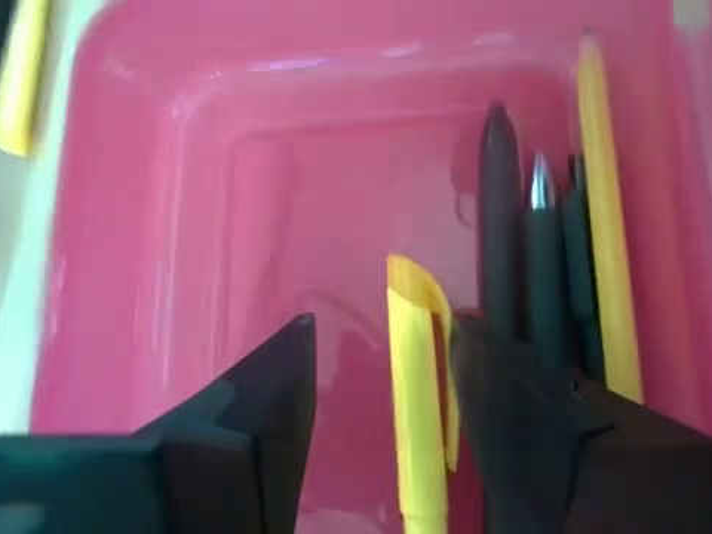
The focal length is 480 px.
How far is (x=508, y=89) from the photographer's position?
0.139 meters

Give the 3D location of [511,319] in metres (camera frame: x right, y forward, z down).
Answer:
(0.037, 0.116, 0.013)

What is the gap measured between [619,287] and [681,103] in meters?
0.054

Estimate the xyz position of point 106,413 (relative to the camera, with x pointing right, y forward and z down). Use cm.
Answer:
(-8.5, 15.9, 5.0)

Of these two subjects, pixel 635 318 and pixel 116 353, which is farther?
pixel 116 353

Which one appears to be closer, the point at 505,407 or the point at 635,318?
the point at 505,407

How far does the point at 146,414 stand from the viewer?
0.516ft

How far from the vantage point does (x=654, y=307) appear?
11.7cm

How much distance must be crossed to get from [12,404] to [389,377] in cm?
15.3

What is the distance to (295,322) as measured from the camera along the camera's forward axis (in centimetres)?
10.0

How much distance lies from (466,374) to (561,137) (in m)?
0.075

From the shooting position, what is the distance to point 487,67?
0.466 feet

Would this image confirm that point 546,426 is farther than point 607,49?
No

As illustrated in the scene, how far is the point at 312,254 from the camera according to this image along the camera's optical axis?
14.8cm

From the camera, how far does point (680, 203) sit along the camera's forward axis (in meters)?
0.120

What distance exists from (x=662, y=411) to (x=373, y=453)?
0.232 feet

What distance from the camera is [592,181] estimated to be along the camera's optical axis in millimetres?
117

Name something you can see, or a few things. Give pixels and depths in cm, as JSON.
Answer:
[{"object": "yellow pen", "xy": [416, 387], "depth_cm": 11.5}, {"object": "yellow pencil", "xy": [607, 208], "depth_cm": 11.5}]
